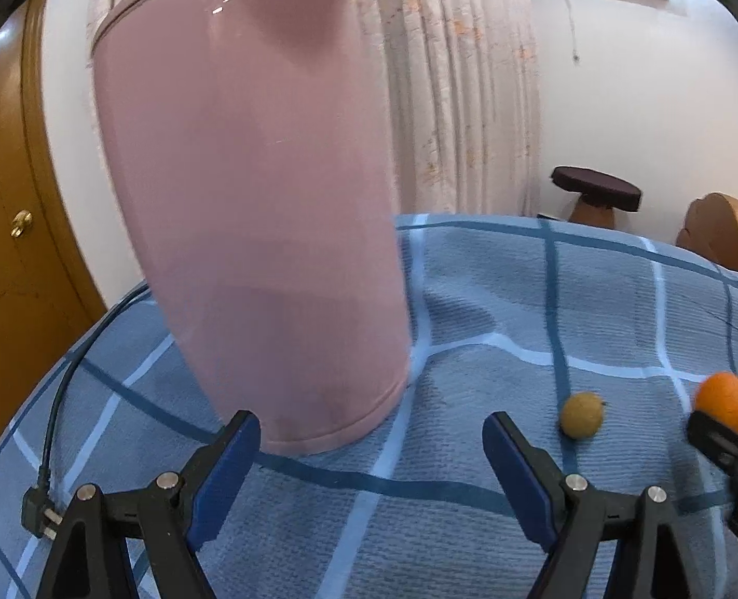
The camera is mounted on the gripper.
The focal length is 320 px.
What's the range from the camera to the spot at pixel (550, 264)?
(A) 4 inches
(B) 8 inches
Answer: B
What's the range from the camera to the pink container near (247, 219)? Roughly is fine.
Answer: 4 inches.
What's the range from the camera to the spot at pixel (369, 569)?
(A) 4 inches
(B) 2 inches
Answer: A
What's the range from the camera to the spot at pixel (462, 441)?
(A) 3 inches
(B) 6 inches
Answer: B
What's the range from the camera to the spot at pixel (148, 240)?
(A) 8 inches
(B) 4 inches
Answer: B
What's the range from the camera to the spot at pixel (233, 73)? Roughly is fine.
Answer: 3 inches.
